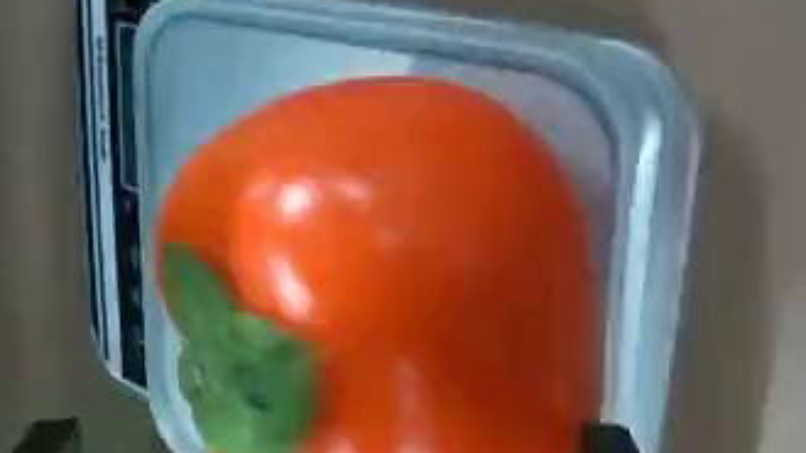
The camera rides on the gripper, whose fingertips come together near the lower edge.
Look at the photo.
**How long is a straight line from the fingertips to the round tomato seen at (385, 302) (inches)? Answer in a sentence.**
The round tomato seen at (385, 302) sits 1.0 in from the gripper's fingertips.

